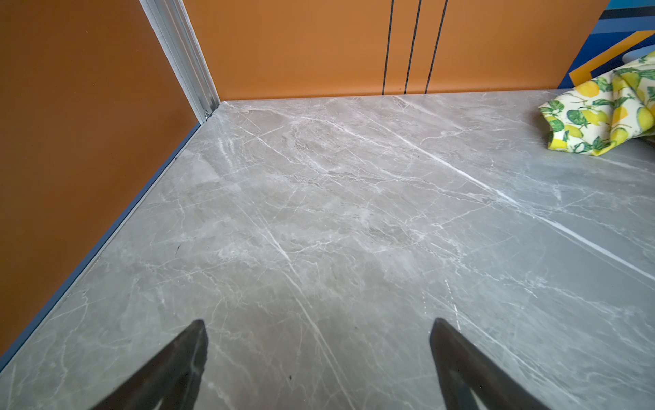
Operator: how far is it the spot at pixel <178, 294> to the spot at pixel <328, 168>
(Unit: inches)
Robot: 7.5 inches
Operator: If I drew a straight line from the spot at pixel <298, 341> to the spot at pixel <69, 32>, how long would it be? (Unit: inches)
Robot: 15.0 inches
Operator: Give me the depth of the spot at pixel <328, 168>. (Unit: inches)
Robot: 11.0 inches
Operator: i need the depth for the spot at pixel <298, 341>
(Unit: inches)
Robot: 6.4 inches
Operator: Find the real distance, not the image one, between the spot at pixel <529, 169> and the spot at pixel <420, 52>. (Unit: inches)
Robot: 9.4 inches
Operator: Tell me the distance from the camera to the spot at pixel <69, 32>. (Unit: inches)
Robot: 9.8 inches
